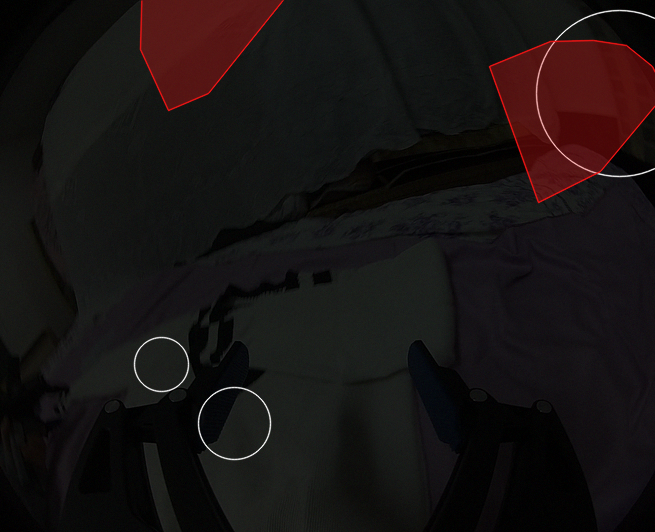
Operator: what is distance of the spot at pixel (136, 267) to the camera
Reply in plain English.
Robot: I'd estimate 28.3 inches.
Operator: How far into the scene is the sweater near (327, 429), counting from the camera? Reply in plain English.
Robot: That's 5.8 inches.
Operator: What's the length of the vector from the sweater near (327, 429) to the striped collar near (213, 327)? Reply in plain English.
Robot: Around 8.8 inches, point to point.
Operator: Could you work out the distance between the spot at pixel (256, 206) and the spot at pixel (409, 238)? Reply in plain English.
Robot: About 17.4 inches apart.
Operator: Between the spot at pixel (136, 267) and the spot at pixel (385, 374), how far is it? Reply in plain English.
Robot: Somewhere around 36.6 inches.
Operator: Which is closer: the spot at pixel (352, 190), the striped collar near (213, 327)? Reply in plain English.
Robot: The nearer one is the striped collar near (213, 327).
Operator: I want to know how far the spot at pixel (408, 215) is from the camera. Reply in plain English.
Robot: That's 13.8 inches.
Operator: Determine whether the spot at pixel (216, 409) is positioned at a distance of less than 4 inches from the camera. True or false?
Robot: True.
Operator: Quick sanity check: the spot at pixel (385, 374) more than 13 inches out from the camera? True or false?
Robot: False.
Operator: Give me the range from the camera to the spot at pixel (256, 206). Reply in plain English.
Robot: Close to 24.0 inches.
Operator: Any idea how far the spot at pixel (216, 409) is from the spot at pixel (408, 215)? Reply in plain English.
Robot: ~13.7 inches
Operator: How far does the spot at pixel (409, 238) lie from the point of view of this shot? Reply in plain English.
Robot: Somewhere near 11.8 inches.
